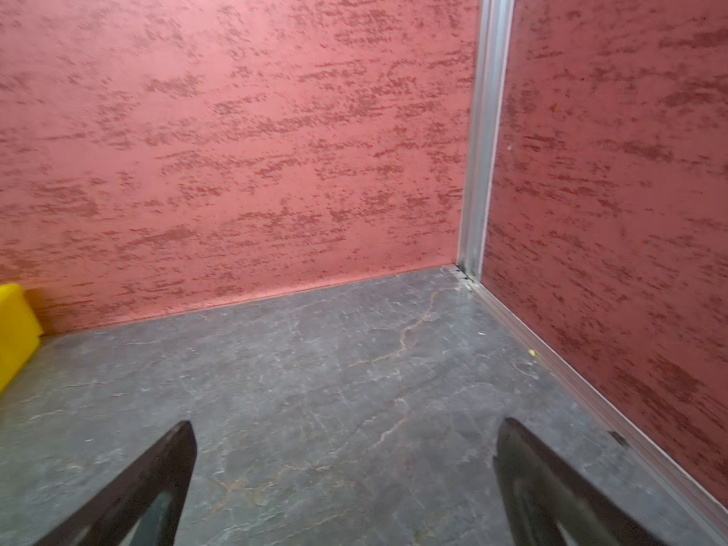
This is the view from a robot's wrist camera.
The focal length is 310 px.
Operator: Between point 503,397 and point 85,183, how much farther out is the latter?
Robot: Approximately 0.065 metres.
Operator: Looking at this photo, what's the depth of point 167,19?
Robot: Maybe 0.358 metres.
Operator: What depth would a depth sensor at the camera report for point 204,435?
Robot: About 0.319 metres.
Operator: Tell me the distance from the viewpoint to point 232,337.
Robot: Around 0.450 metres.
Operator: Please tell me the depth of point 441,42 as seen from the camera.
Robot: It's roughly 0.460 metres from the lens.
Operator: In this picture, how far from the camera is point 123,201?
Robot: The camera is 0.436 metres from point 123,201.
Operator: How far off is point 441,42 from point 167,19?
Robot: About 0.376 metres apart.
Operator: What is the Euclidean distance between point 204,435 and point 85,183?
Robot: They're about 0.381 metres apart.
